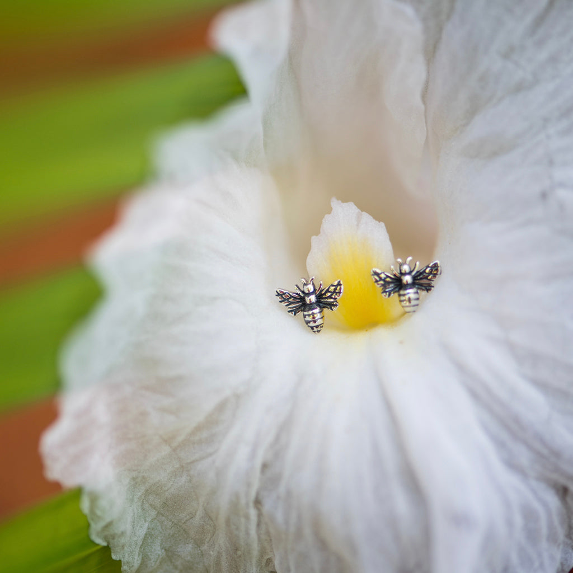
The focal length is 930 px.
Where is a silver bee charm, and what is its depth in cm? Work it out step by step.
Pixel: (311, 301)
Edge pixels: (280, 302), (339, 296)
Apparent size = sqrt((339 - 280)**2 + (302 - 296)**2) = 59 px
True size ~ 1.0 cm
Depth = focal length * true size / apparent size = 930 * 1.0 / 59 = 15.8 cm
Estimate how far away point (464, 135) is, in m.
0.143
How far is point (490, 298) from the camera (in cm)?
13.7
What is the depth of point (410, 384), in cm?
13.5
